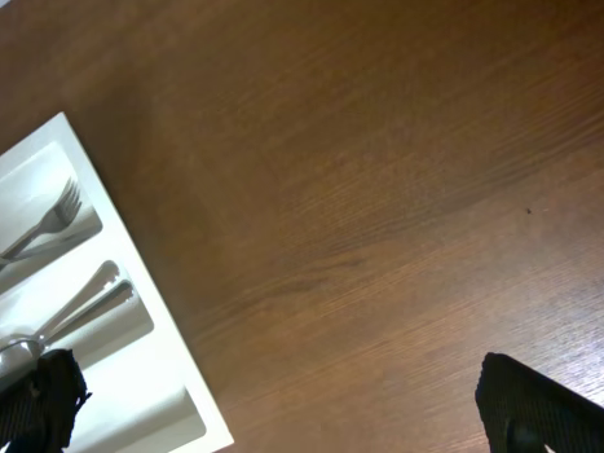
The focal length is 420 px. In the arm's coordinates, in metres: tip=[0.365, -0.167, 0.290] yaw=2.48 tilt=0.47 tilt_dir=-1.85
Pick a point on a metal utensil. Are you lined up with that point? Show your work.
Metal utensil: pixel (25, 348)
Where the gripper would land: (337, 257)
Offset right in the image ~ -0.326 m
Offset up in the image ~ -0.103 m
Image right, in the arm's axes = (cos(yaw), sin(yaw)) = (cos(2.48), sin(2.48)) = (-0.789, 0.614)
Image up, in the arm's axes = (-sin(yaw), cos(yaw)) = (-0.614, -0.789)
Move = offset right * image right + offset up * image up = -0.326 * (-0.789, 0.614) + (-0.103) * (-0.614, -0.789) = (0.320, -0.119) m
New position = tip + move = (0.365, -0.167) + (0.320, -0.119) = (0.685, -0.286) m
Distance to move = sqrt(0.320**2 + (-0.119)**2) = 0.341 m
Lined up (within 0.02 m)? 0.341 >= 0.02, so no
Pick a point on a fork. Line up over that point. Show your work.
Fork: pixel (60, 218)
Where the gripper would land: (337, 257)
Offset right in the image ~ -0.285 m
Offset up in the image ~ 0.035 m
Image right, in the arm's axes = (cos(yaw), sin(yaw)) = (cos(2.48), sin(2.48)) = (-0.789, 0.614)
Image up, in the arm's axes = (-sin(yaw), cos(yaw)) = (-0.614, -0.789)
Move = offset right * image right + offset up * image up = -0.285 * (-0.789, 0.614) + 0.035 * (-0.614, -0.789) = (0.203, -0.203) m
New position = tip + move = (0.365, -0.167) + (0.203, -0.203) = (0.568, -0.370) m
Distance to move = sqrt(0.203**2 + (-0.203)**2) = 0.287 m
Lined up before the move (within 0.02 m)? 0.287 >= 0.02, so no
